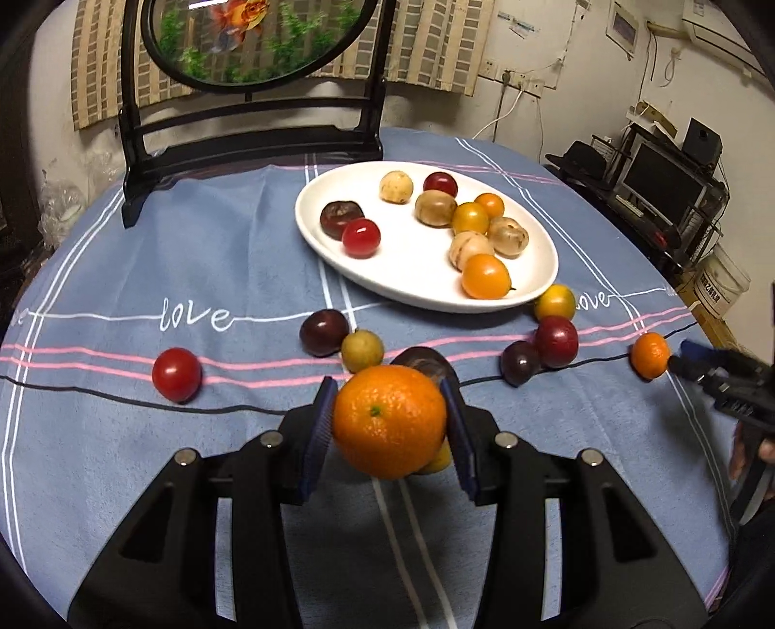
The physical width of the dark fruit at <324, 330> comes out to 0.03 m.
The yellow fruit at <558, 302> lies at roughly 0.21 m from the camera.
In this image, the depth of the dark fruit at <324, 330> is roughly 0.17 m.
